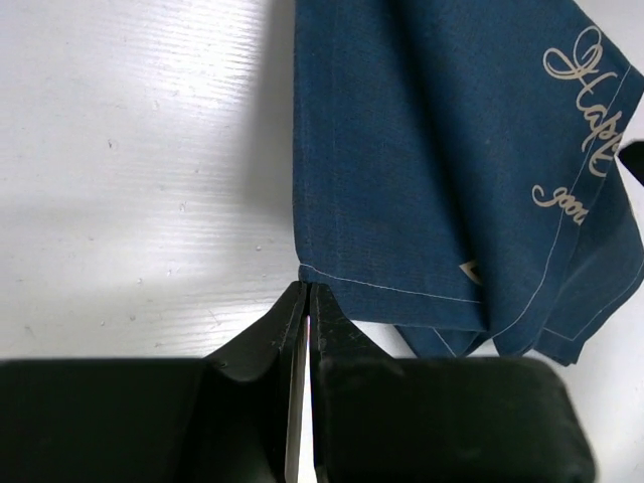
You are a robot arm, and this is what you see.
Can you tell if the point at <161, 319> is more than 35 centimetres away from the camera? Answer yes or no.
No.
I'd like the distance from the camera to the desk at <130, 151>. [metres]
About 0.178 metres from the camera.
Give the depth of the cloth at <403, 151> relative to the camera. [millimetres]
197 millimetres or so.
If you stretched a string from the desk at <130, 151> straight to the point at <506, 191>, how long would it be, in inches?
The distance is about 7.3 inches.
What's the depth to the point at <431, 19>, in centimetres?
Around 17.6 centimetres.
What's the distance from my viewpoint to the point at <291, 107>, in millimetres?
Its depth is about 204 millimetres.
